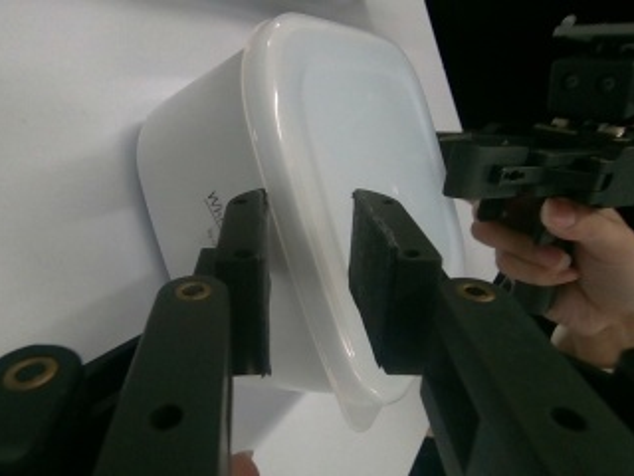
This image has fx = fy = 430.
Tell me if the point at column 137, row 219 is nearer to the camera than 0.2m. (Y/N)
Y.

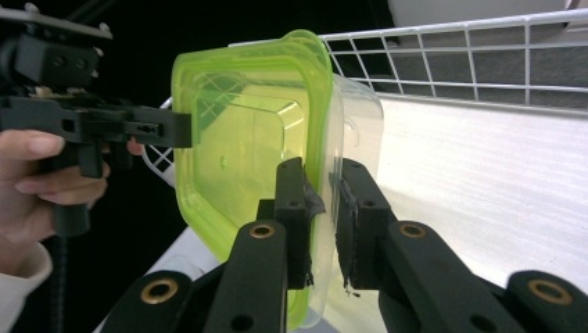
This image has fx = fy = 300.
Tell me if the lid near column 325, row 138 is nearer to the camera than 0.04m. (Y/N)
N.

